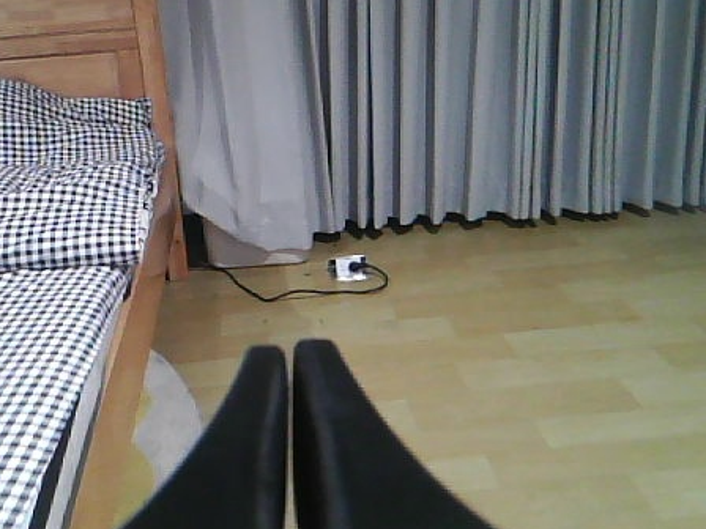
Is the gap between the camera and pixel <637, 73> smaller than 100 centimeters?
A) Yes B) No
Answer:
B)
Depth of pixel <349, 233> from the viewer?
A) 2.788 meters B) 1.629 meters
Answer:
A)
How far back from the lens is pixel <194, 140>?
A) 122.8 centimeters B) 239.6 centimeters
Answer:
B)
